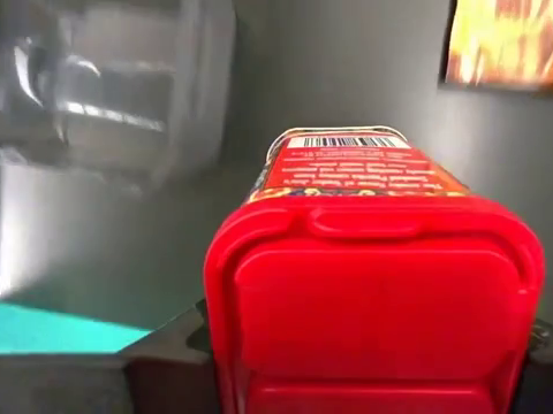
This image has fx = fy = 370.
1. I'd like the distance from the camera to the red lid located at x=222, y=338.
0.059 m
2. If I drew a straight line from the red lid located at x=222, y=338 to pixel x=204, y=102, how long would it be?
0.215 m
3. What's the distance to pixel x=92, y=237 from the camera position?
0.282 m
4. how far away is pixel x=68, y=130 from the camera in this shot
0.274 m
5. Guess how far pixel x=138, y=274 is from the lens.
0.278 m
6. What distance separates pixel x=68, y=130 from pixel x=210, y=193?
0.111 m
7. Guess how far pixel x=210, y=213 is from the lens.
0.261 m
8. what's the real distance pixel x=210, y=213 to pixel x=92, y=237
0.092 m
